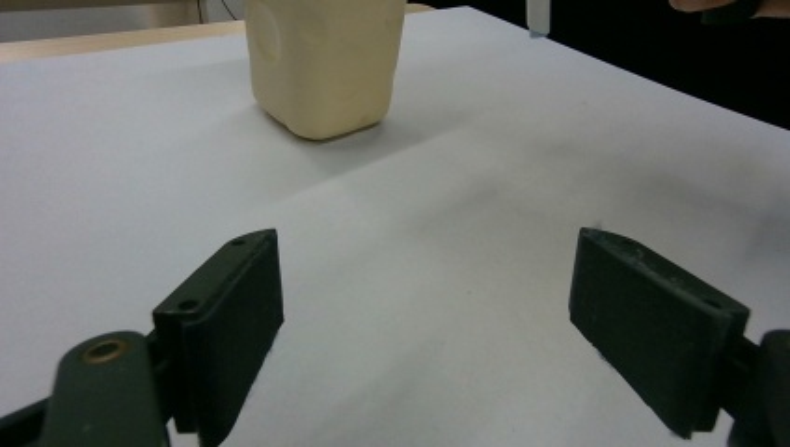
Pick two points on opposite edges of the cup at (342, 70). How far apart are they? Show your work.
Physical size ≈ 9.8 cm
Endpoints: (250, 70), (394, 70)
Size in the image = 394 - 250 = 144 px
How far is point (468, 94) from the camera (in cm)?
38.5
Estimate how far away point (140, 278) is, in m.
0.18
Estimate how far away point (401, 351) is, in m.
0.17
